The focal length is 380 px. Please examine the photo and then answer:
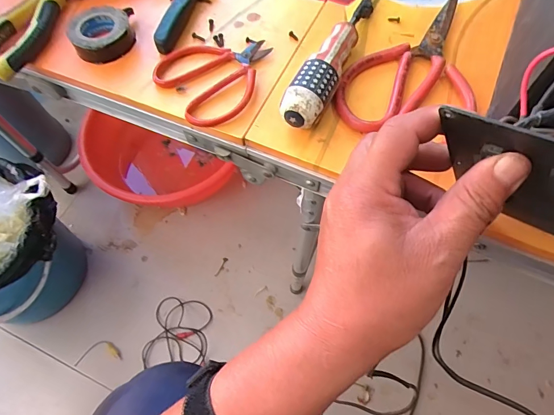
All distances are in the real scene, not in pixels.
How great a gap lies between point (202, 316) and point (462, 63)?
632mm

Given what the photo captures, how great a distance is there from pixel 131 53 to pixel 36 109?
1.854 feet

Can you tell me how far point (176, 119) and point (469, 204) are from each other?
0.789 ft

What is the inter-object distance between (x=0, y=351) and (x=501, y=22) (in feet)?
3.092

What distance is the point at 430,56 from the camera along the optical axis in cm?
32.7

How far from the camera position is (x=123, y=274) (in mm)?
821

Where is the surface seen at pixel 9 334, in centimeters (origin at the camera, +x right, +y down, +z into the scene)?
(-50.7, 24.1, 71.6)

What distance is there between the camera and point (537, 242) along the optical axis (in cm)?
26.5

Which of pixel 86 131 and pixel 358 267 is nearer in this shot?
pixel 358 267

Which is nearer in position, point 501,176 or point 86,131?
point 501,176

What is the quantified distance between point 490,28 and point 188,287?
69.3cm

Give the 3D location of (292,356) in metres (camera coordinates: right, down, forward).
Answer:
(0.008, 0.076, 0.192)

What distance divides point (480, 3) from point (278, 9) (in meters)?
0.197

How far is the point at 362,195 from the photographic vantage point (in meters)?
0.187

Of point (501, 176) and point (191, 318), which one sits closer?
point (501, 176)

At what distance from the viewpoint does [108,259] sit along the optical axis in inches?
32.85

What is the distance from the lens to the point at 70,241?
71.9cm

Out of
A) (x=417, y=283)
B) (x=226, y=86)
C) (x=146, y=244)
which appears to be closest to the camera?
(x=417, y=283)

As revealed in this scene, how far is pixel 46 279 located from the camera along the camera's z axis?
26.38 inches

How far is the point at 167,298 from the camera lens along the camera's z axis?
0.793 meters

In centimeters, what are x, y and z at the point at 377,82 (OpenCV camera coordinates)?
(8.7, -10.9, 33.0)

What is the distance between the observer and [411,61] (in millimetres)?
323

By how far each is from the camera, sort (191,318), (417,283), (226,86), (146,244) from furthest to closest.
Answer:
(146,244)
(191,318)
(226,86)
(417,283)
